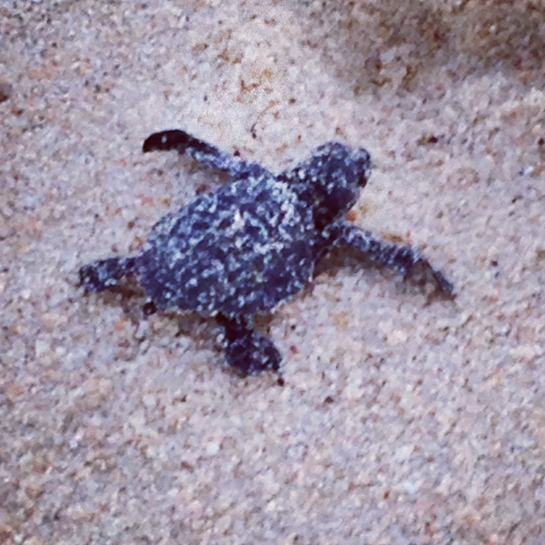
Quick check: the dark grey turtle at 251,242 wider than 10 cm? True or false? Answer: false
